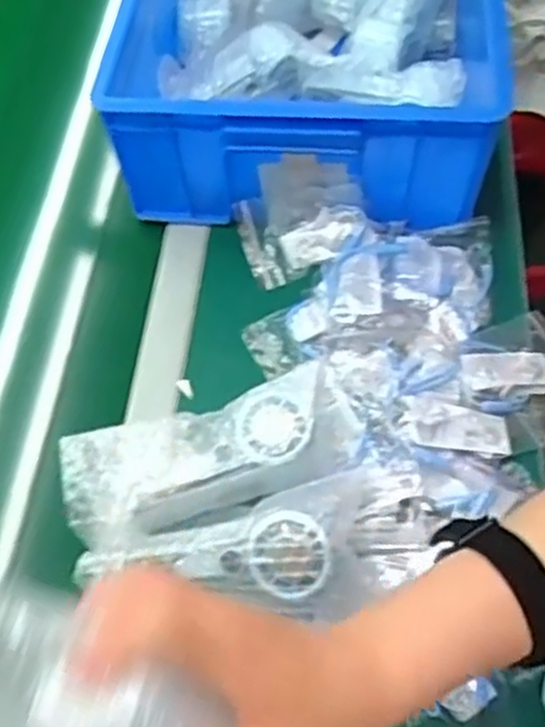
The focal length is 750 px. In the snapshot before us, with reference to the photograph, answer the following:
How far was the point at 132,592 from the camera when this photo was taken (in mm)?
318

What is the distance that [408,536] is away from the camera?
57.3 cm

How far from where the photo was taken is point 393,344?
2.108ft

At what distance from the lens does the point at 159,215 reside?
0.736 m

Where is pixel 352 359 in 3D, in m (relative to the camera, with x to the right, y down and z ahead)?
(0.067, -0.005, 0.643)

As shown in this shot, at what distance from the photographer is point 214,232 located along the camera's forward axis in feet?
2.404

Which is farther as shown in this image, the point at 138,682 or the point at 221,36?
the point at 221,36

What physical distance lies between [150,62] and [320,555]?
509 mm

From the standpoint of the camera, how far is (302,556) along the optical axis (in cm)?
52.3

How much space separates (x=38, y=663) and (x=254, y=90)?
0.642 meters

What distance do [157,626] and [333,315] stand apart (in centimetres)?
37.7

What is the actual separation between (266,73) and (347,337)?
32.4cm

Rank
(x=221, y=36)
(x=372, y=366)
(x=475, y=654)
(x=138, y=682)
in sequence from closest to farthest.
(x=138, y=682)
(x=475, y=654)
(x=372, y=366)
(x=221, y=36)

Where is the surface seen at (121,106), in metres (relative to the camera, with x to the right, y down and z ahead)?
(-0.126, -0.215, 0.604)

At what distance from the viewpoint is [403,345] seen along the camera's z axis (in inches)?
25.54

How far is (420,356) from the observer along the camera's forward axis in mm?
640

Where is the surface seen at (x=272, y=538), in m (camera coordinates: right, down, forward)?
(-0.001, 0.116, 0.525)

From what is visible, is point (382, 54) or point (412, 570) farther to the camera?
point (382, 54)

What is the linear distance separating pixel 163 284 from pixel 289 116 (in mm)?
209

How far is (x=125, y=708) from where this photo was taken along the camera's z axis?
0.285 metres

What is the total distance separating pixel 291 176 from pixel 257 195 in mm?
43

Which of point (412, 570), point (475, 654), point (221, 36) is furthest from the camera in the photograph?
point (221, 36)

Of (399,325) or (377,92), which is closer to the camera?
(399,325)
